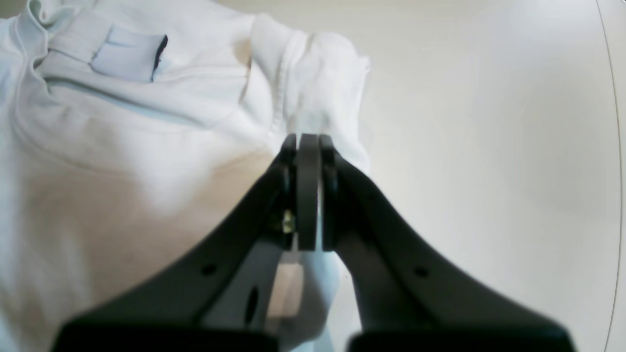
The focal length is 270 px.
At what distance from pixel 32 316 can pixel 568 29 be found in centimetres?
44.0

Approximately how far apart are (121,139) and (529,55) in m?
0.32

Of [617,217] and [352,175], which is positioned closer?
[352,175]

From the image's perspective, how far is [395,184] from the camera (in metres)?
0.17

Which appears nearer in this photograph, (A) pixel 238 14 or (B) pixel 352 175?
(B) pixel 352 175

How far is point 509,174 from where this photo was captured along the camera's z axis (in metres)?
0.19

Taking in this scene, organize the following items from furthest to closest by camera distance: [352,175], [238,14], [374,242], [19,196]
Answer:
1. [238,14]
2. [19,196]
3. [352,175]
4. [374,242]

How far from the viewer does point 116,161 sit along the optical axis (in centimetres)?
14.7

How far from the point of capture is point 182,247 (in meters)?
0.14

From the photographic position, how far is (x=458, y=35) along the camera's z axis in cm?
22.1

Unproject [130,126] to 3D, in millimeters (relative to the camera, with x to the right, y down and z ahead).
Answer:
(-105, -29, 153)

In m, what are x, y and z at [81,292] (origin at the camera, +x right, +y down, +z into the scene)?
(-0.112, 0.056, 0.128)

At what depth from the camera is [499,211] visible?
0.590 ft

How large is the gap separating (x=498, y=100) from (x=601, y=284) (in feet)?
0.47

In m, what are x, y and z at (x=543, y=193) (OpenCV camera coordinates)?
(0.164, 0.012, 0.189)

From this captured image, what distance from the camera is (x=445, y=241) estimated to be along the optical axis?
0.549 ft

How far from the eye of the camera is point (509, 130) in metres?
0.20

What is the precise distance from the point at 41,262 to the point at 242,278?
5.40 inches

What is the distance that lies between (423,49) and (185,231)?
214 mm

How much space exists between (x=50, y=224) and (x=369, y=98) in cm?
19.9

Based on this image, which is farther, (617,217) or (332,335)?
(617,217)

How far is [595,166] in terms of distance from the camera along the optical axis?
20.4 centimetres

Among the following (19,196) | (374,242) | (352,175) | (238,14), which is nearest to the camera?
(374,242)
